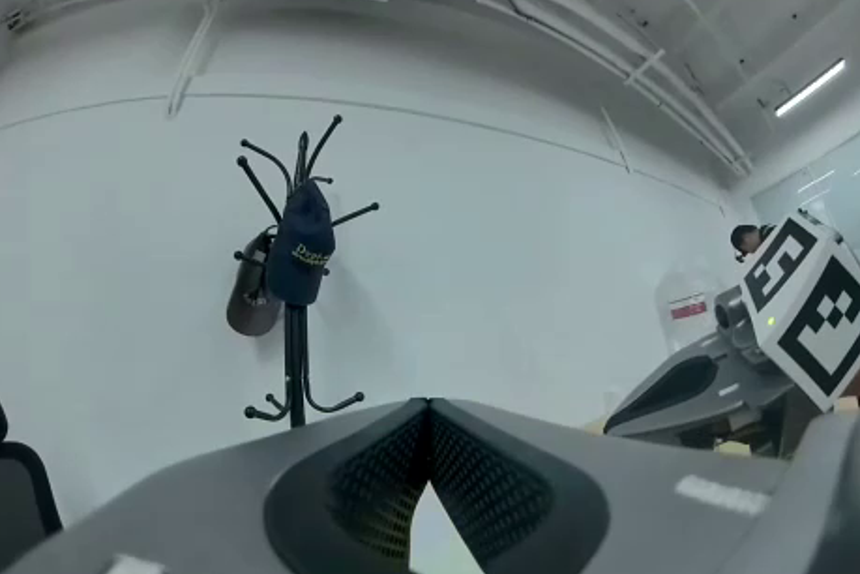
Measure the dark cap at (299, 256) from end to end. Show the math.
Real size ~ 23.2 cm
Opposite edges: (284, 300), (321, 194)
Size in the image = sqrt((321 - 284)**2 + (300 - 194)**2) = 112 px
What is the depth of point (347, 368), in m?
0.728
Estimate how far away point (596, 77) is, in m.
2.130
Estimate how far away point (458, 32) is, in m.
1.604
